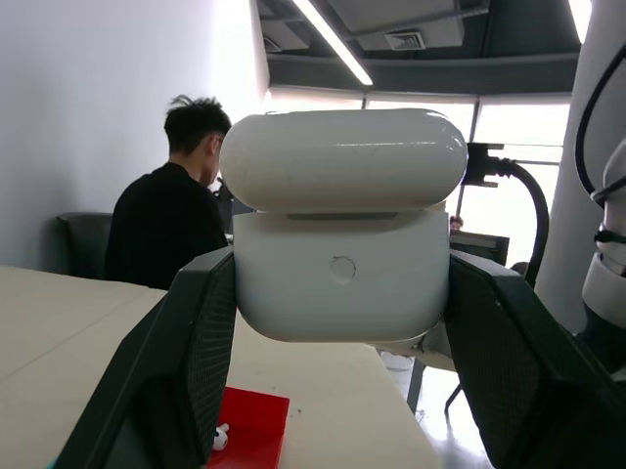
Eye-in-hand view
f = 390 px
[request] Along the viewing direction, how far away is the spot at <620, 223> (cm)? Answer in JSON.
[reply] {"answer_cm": 27.2}
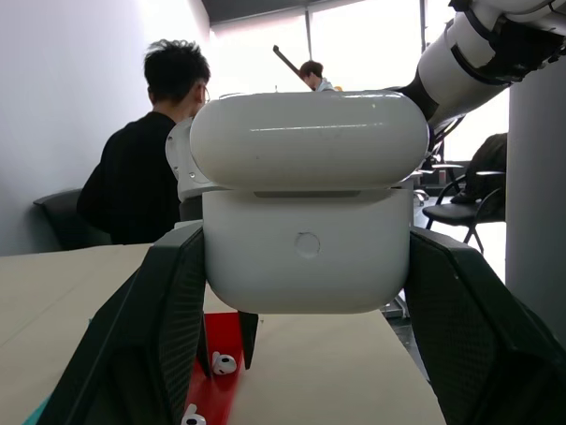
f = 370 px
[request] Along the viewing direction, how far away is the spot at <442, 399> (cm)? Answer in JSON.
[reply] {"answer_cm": 7.5}
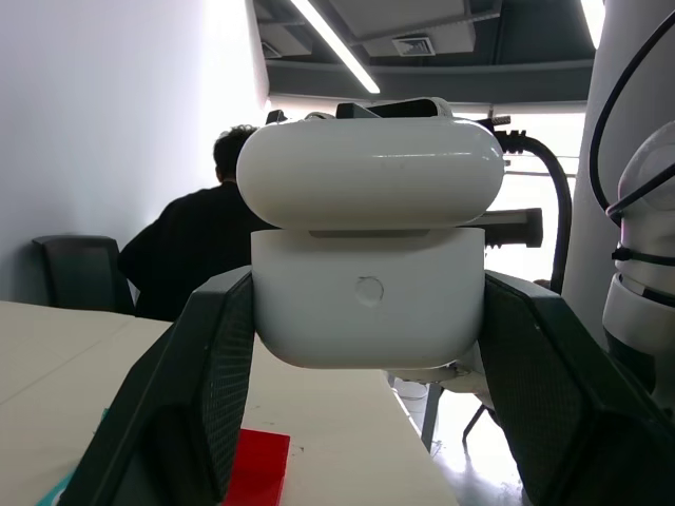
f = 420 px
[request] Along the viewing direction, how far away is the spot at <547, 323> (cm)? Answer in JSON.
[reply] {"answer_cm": 7.1}
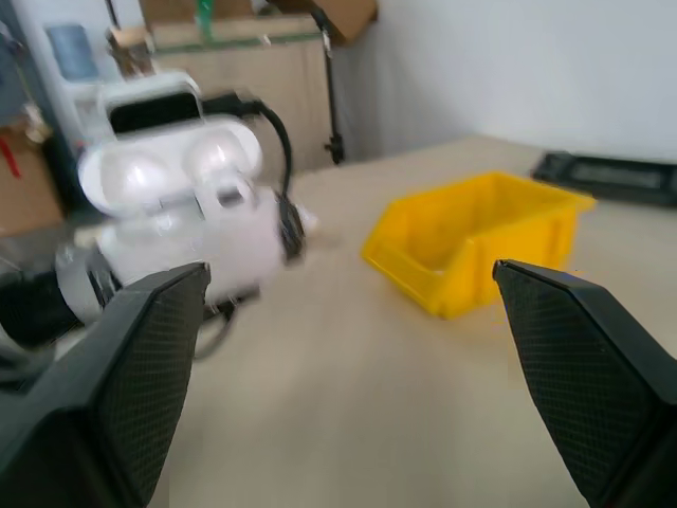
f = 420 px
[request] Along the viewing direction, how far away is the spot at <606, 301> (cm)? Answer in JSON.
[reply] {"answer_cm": 7.2}
